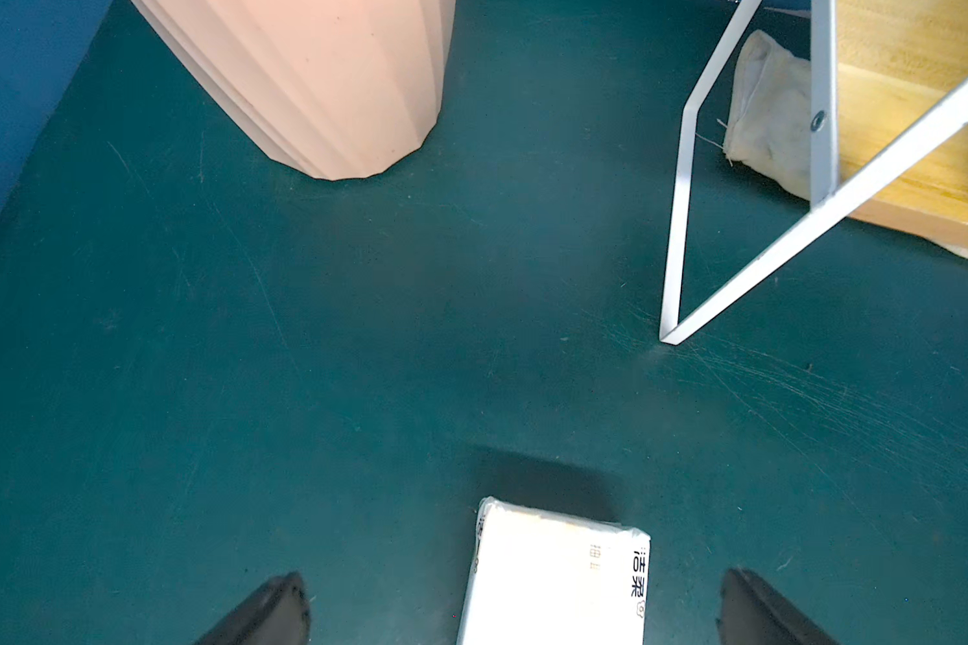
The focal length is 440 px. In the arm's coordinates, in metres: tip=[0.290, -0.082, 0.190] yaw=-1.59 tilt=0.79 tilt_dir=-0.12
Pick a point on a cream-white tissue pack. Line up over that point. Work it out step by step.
Cream-white tissue pack: pixel (550, 633)
Where the gripper would land: (485, 513)
Offset right in the picture: about 0.031 m
Offset up in the picture: about -0.049 m
Picture right, in the arm's axes = (cos(yaw), sin(yaw)) = (cos(-1.59), sin(-1.59)) = (-0.019, -1.000)
Picture up, in the arm's axes = (-sin(yaw), cos(yaw)) = (1.000, -0.019)
Move = offset right * picture right + offset up * picture up = 0.031 * (-0.019, -1.000) + (-0.049) * (1.000, -0.019) = (-0.050, -0.030) m
New position = tip + move = (0.290, -0.082) + (-0.050, -0.030) = (0.240, -0.112) m
Length of the move = sqrt((-0.050)^2 + (-0.030)^2) = 0.058 m
Lined up before the move (within 0.02 m)? 0.058 >= 0.02, so no
